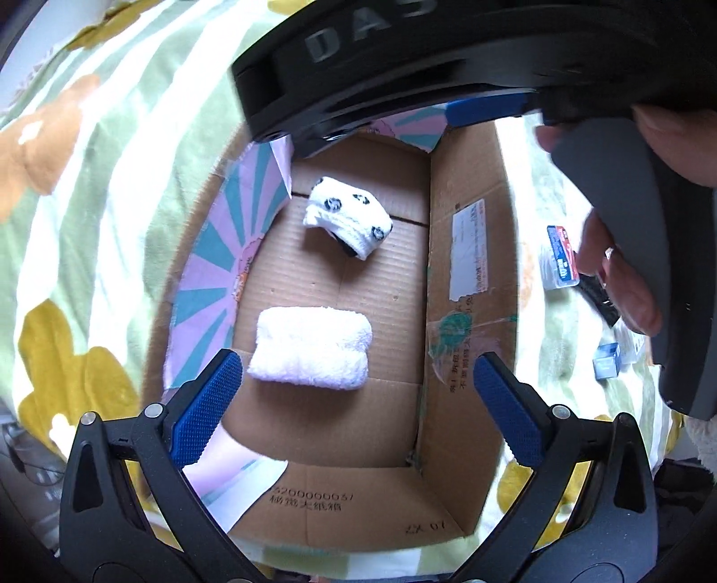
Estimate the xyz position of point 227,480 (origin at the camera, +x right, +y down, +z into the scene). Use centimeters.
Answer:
(-7.7, 12.0, 11.5)

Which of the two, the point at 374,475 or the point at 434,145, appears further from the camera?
the point at 434,145

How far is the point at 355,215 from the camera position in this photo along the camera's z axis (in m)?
0.20

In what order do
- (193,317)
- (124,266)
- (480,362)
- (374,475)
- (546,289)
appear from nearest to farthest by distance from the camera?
(480,362), (193,317), (374,475), (124,266), (546,289)

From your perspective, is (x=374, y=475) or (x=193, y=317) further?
(x=374, y=475)

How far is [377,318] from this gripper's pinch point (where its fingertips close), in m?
0.09

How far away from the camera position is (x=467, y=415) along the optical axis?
13.6 cm

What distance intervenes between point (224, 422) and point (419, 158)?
290mm

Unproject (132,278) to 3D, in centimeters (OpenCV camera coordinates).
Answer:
(-20.4, 0.3, 18.8)

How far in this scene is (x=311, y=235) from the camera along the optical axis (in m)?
0.22

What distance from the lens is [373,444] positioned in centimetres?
18.2

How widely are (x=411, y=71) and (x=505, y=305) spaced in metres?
0.13

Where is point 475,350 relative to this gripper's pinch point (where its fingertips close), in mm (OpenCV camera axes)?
(68, 9, 15)

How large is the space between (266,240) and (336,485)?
19.0cm

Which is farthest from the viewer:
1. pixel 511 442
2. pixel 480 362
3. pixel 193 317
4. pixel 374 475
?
pixel 374 475

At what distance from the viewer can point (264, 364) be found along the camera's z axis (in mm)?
157

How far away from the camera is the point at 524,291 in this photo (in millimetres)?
131

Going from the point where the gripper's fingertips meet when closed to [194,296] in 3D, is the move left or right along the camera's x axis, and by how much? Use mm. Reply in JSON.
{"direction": "left", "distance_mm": 83}

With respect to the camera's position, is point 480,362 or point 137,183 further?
point 137,183

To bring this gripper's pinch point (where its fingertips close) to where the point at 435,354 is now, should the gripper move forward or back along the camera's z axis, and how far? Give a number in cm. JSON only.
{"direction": "forward", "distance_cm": 5.1}

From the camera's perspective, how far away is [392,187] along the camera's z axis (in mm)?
244

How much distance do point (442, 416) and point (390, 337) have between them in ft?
0.25

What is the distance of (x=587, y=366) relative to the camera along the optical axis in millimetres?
250

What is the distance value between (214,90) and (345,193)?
212 millimetres

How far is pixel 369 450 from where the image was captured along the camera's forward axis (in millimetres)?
180

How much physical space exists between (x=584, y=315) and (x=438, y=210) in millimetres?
248

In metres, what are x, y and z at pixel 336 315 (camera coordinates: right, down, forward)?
(-0.015, 0.027, 0.180)
